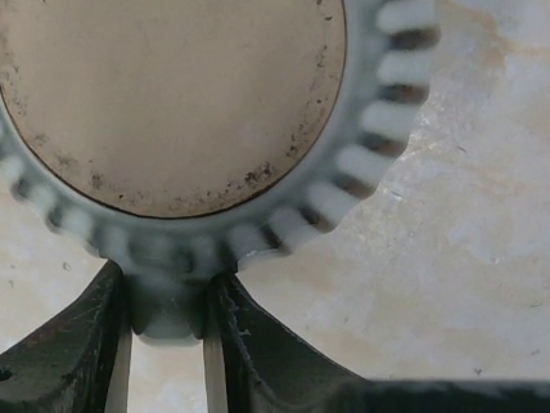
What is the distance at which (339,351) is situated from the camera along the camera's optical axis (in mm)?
196

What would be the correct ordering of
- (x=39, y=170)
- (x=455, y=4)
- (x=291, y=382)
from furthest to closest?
(x=455, y=4)
(x=39, y=170)
(x=291, y=382)

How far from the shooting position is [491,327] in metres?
0.19

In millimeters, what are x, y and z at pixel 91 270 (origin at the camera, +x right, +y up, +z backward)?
(-63, -22, -186)

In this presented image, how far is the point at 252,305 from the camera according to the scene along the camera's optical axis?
10.6 centimetres

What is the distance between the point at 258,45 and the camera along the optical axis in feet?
0.30

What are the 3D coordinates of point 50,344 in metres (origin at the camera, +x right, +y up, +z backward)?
(-0.035, -0.022, -0.083)

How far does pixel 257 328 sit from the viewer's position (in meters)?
0.10

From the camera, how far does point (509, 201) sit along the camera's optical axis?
0.591ft

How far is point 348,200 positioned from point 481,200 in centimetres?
8.6

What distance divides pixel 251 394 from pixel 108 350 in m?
0.04

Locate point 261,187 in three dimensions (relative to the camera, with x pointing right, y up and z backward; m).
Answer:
(-0.003, 0.003, -0.099)

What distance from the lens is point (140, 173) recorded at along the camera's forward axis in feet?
0.31

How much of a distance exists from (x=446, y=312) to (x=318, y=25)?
12.7 centimetres

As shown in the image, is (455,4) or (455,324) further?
(455,324)

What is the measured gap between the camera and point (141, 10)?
0.09 m

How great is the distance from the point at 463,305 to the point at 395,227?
0.04 metres

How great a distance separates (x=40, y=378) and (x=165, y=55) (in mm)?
52

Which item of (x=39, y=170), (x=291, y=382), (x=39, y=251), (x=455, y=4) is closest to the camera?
(x=291, y=382)

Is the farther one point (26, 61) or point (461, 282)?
point (461, 282)

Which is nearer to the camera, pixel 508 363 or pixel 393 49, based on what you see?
pixel 393 49

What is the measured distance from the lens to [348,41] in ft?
0.31
